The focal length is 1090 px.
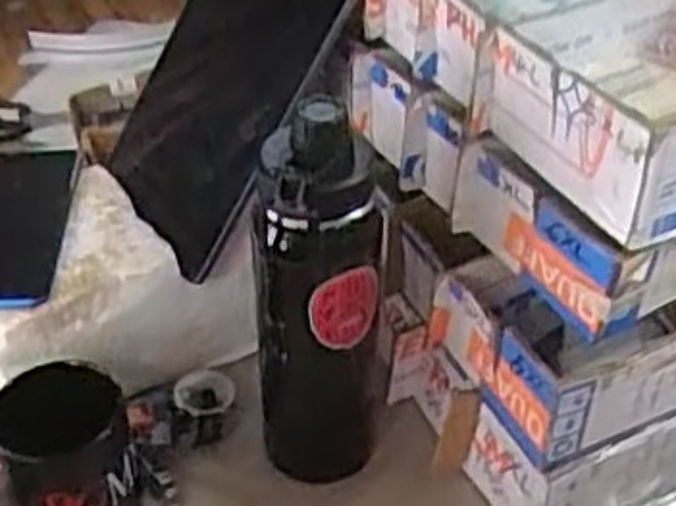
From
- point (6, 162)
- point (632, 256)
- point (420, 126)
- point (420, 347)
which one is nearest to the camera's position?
point (632, 256)

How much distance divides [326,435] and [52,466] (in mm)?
194

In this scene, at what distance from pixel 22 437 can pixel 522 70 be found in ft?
1.25

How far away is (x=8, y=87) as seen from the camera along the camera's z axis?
142.1 centimetres

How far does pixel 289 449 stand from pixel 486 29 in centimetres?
34.9

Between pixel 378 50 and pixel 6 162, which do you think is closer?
pixel 378 50

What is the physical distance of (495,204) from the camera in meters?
0.69

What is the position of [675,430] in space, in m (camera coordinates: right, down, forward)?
(0.227, 0.120, 0.732)

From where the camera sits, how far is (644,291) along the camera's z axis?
634 mm

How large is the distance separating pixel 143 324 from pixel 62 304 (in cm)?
6.1

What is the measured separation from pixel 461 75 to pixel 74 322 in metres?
0.32

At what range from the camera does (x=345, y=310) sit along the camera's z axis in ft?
2.22

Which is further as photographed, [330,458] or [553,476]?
[330,458]

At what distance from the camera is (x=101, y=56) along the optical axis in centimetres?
136.4

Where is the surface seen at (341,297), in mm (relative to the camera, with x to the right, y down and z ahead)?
(2, 27, 668)

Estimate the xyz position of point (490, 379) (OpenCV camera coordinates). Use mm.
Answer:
(99, 83, 715)

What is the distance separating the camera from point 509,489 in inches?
29.23

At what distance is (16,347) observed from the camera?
30.20 inches

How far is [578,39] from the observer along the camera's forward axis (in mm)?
666

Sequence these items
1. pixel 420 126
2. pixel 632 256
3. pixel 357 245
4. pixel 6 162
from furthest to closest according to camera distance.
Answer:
pixel 6 162
pixel 420 126
pixel 357 245
pixel 632 256

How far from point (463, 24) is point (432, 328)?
0.22m

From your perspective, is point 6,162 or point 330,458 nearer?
point 330,458

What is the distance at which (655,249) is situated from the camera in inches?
23.74
